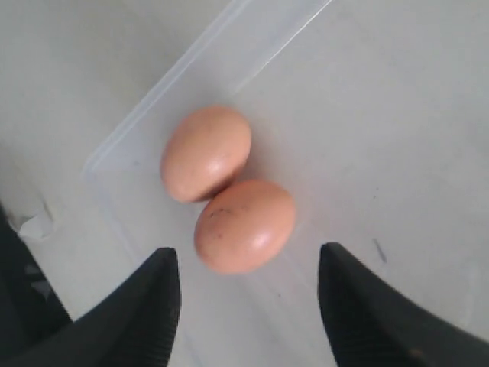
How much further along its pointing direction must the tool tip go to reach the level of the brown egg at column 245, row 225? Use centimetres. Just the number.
5.2
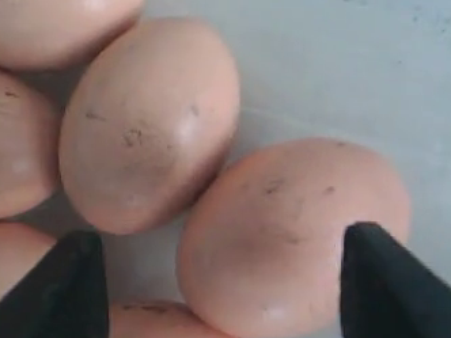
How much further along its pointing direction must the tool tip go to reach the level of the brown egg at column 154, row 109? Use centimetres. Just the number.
4.0
